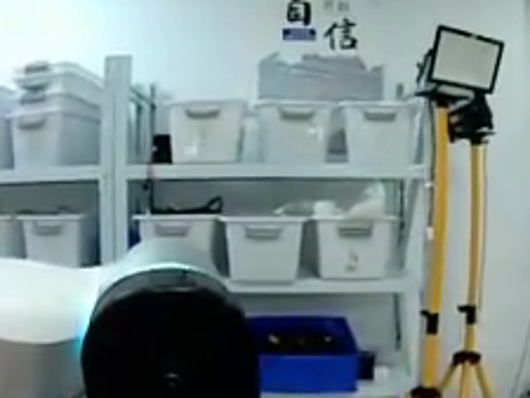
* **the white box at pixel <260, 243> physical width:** 0.8 ft.
